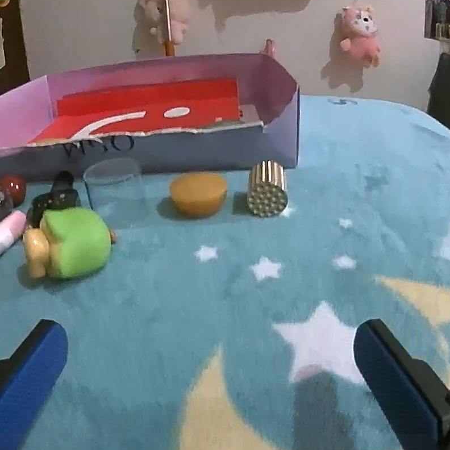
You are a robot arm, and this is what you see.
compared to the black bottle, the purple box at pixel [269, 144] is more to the right in this shot.
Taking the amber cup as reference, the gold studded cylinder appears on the right side in the photo.
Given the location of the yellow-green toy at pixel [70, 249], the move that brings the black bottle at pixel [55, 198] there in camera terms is 33 mm right, 29 mm down and 53 mm back.
